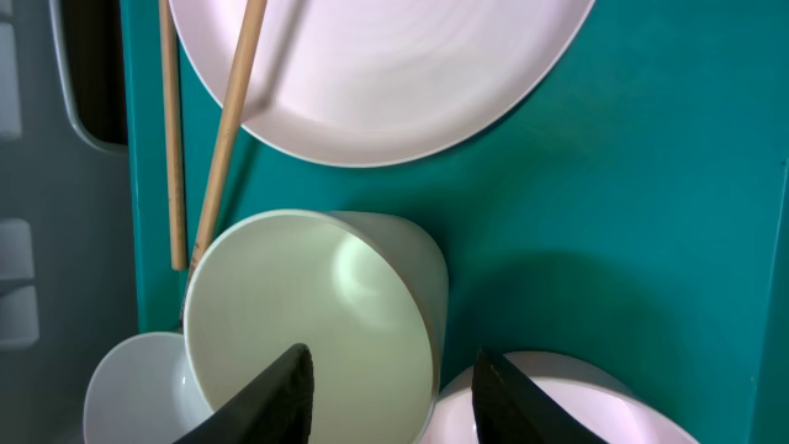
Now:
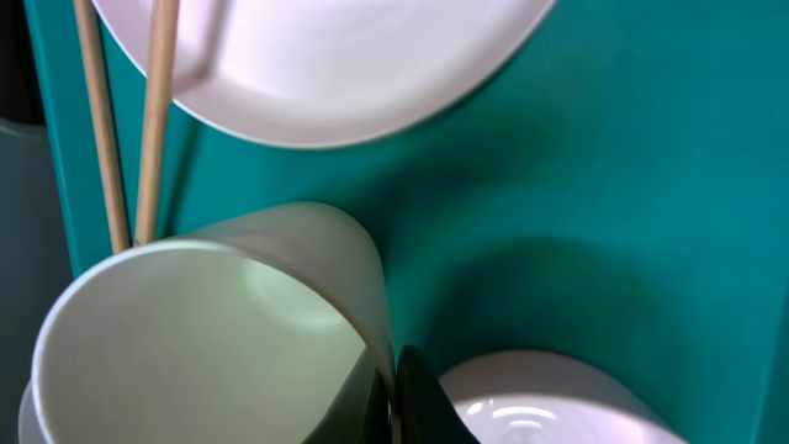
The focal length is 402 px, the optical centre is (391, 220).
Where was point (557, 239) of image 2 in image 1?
[566, 252]
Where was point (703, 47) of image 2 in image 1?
[687, 92]
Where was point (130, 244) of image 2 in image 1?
[186, 249]
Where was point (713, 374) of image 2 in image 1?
[707, 377]
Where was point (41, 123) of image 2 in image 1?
[122, 142]
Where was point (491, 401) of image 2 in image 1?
hidden
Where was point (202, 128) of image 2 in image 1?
[259, 150]
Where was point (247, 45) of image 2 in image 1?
[304, 81]
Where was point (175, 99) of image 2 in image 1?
[243, 124]
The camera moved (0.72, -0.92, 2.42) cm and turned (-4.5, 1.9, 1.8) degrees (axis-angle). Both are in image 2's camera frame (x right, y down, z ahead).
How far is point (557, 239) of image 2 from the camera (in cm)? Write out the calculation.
In image 1: (566, 252)
Lens distortion: small
With the camera's turn undone = (566, 252) rotated by (4.5, -1.9, -1.8) degrees = (550, 215)
Parallax in y = 215 − 239 = -24 px
Pixels from centre = 215 − 220 = -5 px
Depth = (focal length × move down − pixels from centre × move ahead) ÷ parallax = (402 × (-0.92) − (-5) × 2.42) ÷ (-24) = (-369.84 − (-12.1)) ÷ (-24) = -357.74 ÷ (-24) = 14.9 cm
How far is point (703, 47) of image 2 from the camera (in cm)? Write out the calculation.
In image 1: (687, 92)
Lens distortion: small
With the camera's turn undone = (687, 92) rotated by (4.5, -1.9, -1.8) degrees = (671, 51)
Parallax in x = 671 − 703 = -32 px
Pixels from centre = 671 − 391 = 280 px
Depth = (focal length × move right − pixels from centre × move ahead) ÷ parallax = (402 × 0.72 − 280 × 2.42) ÷ (-32) = (289.44 − 677.6) ÷ (-32) = -388.16 ÷ (-32) = 12.1 cm
